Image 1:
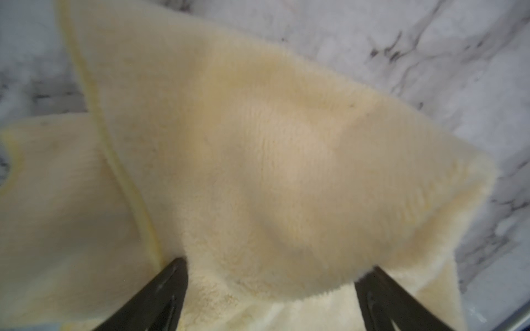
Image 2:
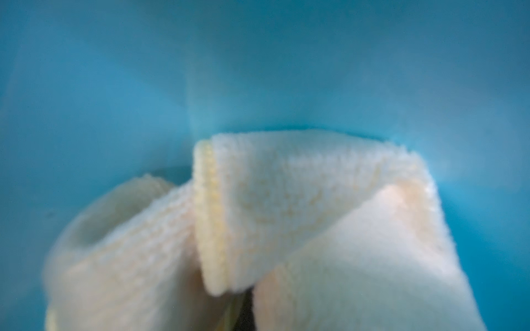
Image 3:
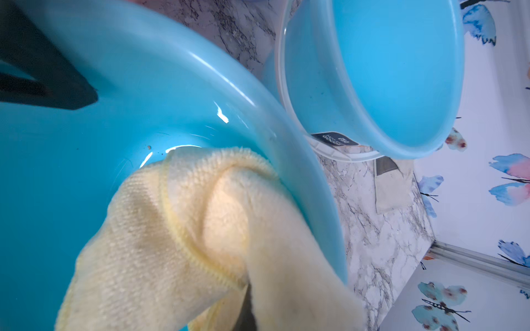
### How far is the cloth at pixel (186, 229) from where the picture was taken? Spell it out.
Seven centimetres.

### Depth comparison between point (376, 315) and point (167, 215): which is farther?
Point (376, 315).

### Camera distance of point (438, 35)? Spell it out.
Twenty-two centimetres.

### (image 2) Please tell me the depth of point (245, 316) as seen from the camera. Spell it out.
Eight centimetres.

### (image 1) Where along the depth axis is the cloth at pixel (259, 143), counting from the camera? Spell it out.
Eight centimetres.

